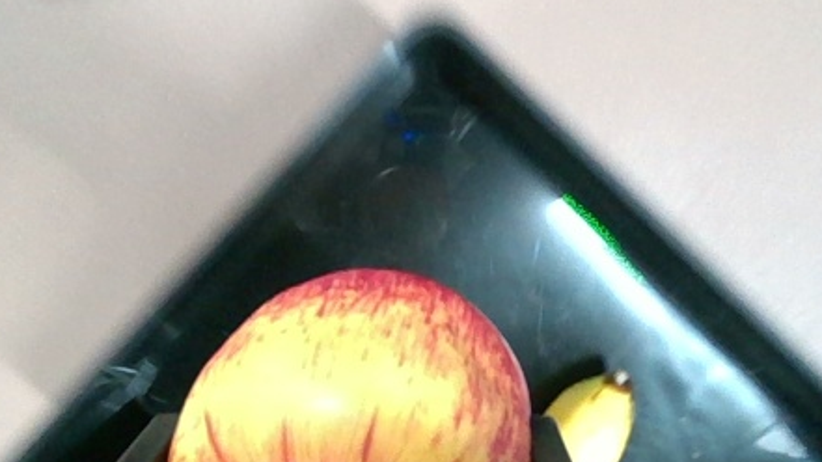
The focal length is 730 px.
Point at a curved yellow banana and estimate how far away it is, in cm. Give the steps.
Position in the image: (593, 408)
Edge pixels: (580, 380), (620, 460)
Span in pixels = √((620 − 580)² + (460 − 380)²) = 89 px
Actual span ≈ 3.9 cm
Depth = focal length × actual span / span in pixels = 730 × 3.9 / 89 = 32.0 cm
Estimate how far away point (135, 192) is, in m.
0.351
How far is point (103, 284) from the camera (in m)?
0.357
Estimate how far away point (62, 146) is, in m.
0.349
